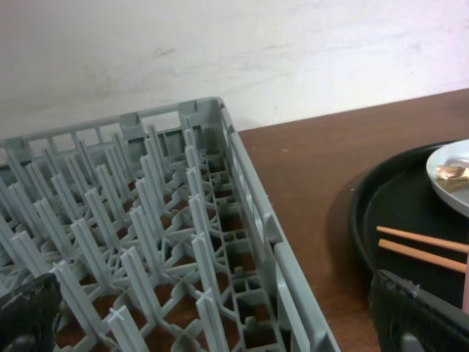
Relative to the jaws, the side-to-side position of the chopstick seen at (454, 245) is 224 millimetres right.
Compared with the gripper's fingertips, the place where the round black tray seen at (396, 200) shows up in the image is higher.
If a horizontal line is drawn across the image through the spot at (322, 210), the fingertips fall below it.
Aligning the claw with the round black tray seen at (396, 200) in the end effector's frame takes 207 millimetres right and 114 millimetres down.
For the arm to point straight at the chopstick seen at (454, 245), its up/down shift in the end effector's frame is 116 millimetres down.
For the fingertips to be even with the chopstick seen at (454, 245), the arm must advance 167 millimetres.
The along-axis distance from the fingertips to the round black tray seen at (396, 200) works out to 246 millimetres.
